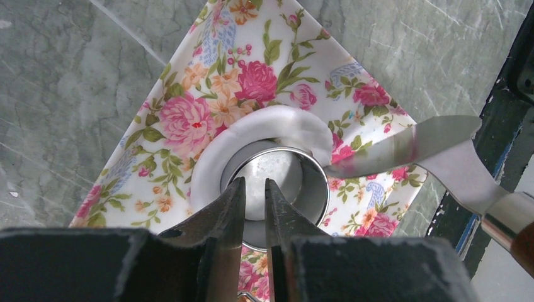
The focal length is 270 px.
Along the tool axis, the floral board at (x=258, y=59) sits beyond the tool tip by 6 centimeters.
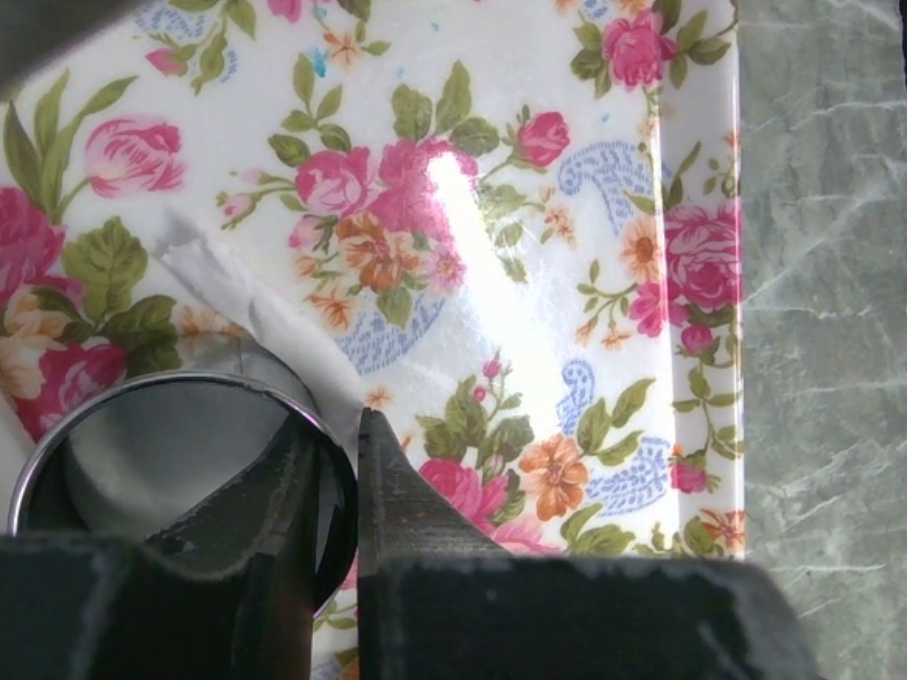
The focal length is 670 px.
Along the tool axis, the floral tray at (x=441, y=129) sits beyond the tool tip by 5 centimeters.
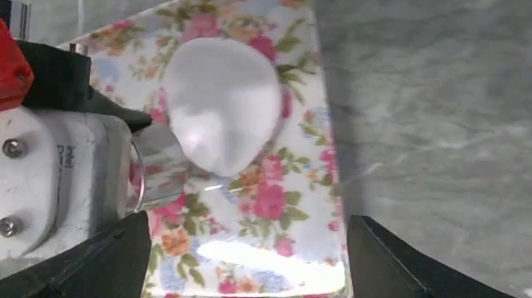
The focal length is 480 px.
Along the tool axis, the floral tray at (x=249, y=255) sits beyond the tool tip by 8 centimeters.
